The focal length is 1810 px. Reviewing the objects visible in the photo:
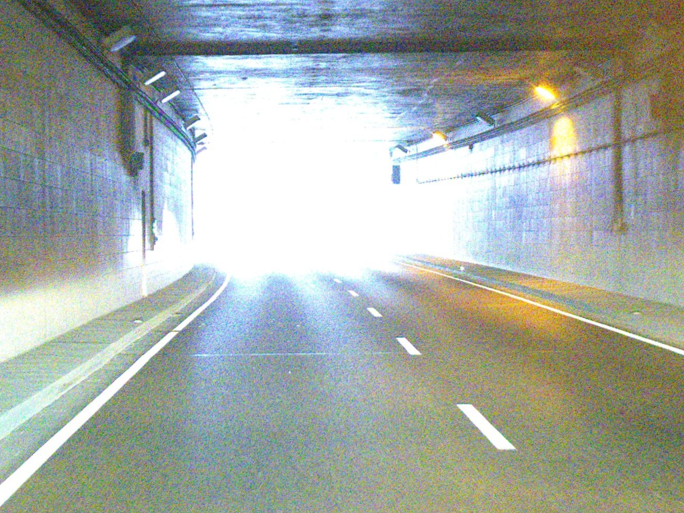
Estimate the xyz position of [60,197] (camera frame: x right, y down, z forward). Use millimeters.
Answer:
(-3364, -701, 21551)

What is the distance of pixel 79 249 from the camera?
23.0 m

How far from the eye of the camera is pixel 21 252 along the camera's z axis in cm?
1839

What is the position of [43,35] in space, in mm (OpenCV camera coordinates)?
(-3338, -2460, 20168)

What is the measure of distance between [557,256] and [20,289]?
86.0 feet

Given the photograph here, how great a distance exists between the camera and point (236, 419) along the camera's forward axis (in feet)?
47.5

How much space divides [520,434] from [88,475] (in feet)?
12.1

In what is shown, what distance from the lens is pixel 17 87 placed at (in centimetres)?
1829

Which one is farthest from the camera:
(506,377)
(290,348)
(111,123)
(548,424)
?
(111,123)

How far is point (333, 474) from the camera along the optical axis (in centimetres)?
1124

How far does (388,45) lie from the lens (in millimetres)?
31820

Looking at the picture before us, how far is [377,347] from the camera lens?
73.9 ft

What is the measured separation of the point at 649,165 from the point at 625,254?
2.84 meters

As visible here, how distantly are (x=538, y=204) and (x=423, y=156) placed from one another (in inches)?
1169

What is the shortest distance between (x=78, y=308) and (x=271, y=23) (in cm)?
702

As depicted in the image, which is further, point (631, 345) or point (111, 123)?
point (111, 123)

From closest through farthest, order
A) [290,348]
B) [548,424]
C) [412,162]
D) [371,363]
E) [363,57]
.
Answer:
[548,424]
[371,363]
[290,348]
[363,57]
[412,162]

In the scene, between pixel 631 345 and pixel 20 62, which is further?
pixel 631 345

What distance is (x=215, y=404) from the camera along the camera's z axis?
1551 cm

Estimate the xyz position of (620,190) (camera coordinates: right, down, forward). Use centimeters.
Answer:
(529, -125, 3469)

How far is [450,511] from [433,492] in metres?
0.65

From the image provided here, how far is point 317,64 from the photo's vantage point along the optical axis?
3540 cm

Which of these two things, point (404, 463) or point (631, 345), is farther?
point (631, 345)
